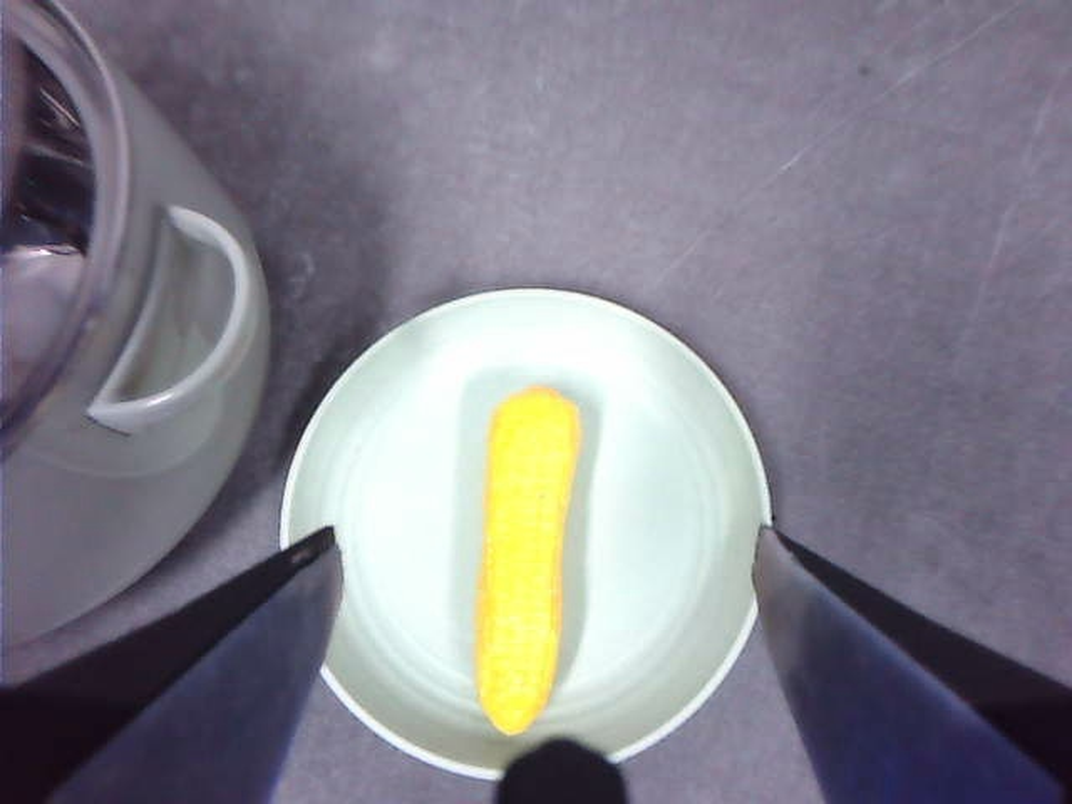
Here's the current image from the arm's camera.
Query: For my lab report, what is the width of the yellow-orange corn? [centimeters] No need to be exact.
Result: ~3 centimeters
Query: Along its longest axis, how long is the yellow-orange corn? [centimeters] No need to be exact.
Result: ~13 centimeters
Query: I'm wondering how far the pale green plate at (377, 427) is from the yellow-orange corn at (528, 555). [centimeters] No need to be exact.
Result: ~10 centimeters
